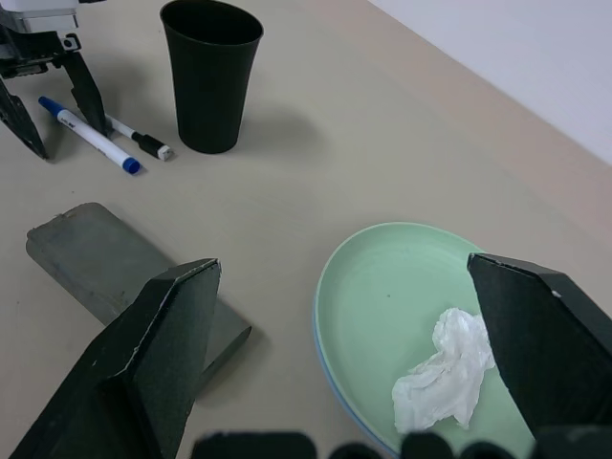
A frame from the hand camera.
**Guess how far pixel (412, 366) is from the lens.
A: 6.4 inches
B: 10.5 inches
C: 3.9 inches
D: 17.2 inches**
B

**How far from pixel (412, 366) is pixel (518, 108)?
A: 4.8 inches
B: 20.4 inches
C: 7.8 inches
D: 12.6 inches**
B

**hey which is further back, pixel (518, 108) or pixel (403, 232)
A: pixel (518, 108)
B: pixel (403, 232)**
A

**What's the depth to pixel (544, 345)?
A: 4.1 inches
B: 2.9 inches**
B

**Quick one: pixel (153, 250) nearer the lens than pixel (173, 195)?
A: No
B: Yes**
B

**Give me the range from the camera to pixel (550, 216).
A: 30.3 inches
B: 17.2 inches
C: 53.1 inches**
B

